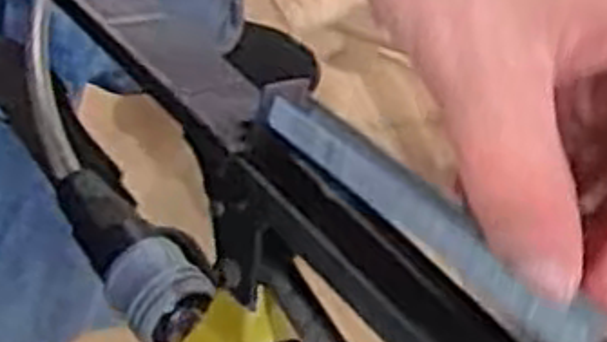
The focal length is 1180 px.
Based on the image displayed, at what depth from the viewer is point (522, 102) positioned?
242 mm

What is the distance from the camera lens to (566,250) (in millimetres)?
252

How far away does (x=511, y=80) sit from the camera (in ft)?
0.790

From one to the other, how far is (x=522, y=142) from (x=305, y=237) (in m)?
0.091

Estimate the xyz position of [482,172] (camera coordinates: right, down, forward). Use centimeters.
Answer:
(3.8, 0.0, 24.7)

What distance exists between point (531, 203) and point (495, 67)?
0.098ft

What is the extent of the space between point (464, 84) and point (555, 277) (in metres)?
0.047

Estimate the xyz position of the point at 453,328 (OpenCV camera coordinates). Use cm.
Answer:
(3.8, 4.0, 29.5)

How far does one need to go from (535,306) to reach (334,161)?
63 millimetres

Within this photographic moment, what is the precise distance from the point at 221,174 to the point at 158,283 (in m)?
0.059

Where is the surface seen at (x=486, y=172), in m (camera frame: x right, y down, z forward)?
(0.038, 0.000, 0.246)

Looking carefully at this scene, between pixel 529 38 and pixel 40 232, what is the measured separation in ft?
1.829

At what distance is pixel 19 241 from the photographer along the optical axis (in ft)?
2.365

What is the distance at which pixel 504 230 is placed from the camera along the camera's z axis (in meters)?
0.251

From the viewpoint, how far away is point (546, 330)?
258 mm

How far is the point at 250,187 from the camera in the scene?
1.075ft

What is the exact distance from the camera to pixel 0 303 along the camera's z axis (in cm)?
71.9

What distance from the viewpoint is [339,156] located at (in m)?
0.291
